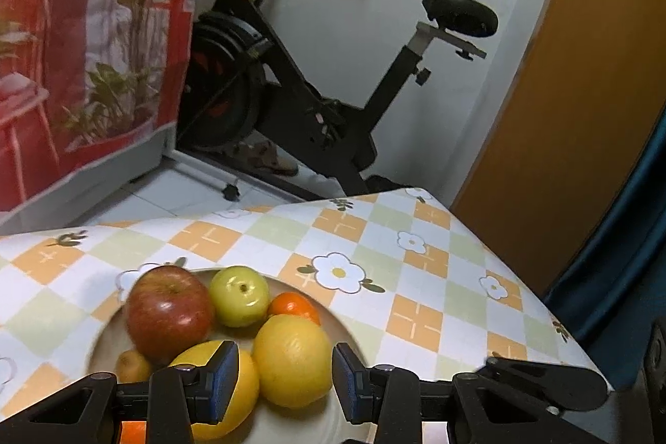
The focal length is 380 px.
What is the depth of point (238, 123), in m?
1.218
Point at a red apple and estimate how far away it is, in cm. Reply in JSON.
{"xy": [170, 313], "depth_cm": 23.3}
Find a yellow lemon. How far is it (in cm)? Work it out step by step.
Location: (292, 349)
Edge pixels: (291, 315), (292, 407)
Size in the image = sqrt((292 - 291)^2 + (407 - 315)^2) = 92 px
Actual size ≈ 6.1 cm
Depth = focal length * actual size / size in the image = 380 * 6.1 / 92 = 25.2 cm
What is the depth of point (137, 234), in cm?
36.2
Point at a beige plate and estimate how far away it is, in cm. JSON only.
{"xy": [312, 430], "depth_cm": 24.7}
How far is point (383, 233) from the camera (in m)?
0.446
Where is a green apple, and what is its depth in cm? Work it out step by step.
Location: (238, 290)
Edge pixels: (231, 266), (250, 324)
Size in the image = sqrt((250 - 231)^2 + (324 - 266)^2) = 61 px
Actual size ≈ 4.5 cm
Depth = focal length * actual size / size in the image = 380 * 4.5 / 61 = 28.0 cm
